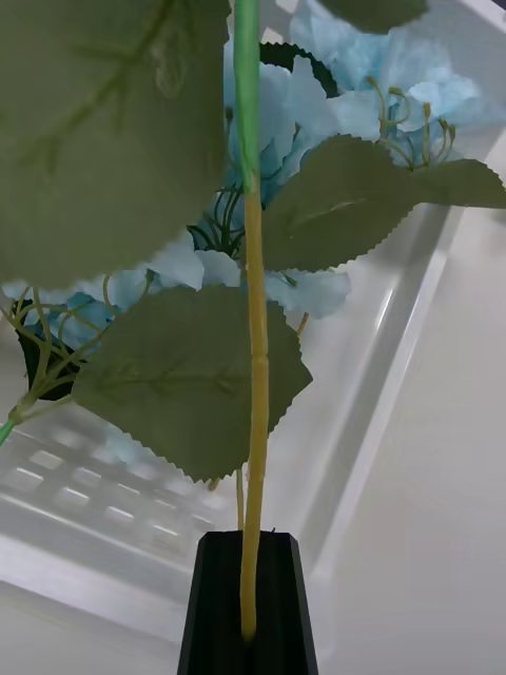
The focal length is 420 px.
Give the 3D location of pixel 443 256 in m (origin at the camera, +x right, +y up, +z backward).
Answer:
(0.143, 0.060, -0.307)

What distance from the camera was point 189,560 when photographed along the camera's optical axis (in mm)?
266

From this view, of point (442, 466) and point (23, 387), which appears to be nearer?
point (23, 387)

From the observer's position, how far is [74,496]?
0.252 meters

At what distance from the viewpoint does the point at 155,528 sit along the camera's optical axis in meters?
0.262

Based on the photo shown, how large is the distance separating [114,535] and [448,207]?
332 mm

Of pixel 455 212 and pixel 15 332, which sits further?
pixel 455 212

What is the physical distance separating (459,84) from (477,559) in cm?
35.1

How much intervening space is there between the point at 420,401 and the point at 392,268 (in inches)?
4.29

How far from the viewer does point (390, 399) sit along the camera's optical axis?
283 mm

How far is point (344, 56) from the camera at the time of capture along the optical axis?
0.278 m

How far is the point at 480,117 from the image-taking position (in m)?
0.288

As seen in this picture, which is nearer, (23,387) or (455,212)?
(23,387)

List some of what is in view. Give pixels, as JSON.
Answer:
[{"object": "blue flower stem", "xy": [254, 402]}]

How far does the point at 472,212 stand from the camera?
368 mm

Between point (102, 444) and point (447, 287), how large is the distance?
29.8 centimetres

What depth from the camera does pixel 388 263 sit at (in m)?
0.326

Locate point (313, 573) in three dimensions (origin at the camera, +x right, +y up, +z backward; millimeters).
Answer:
(39, -146, -255)
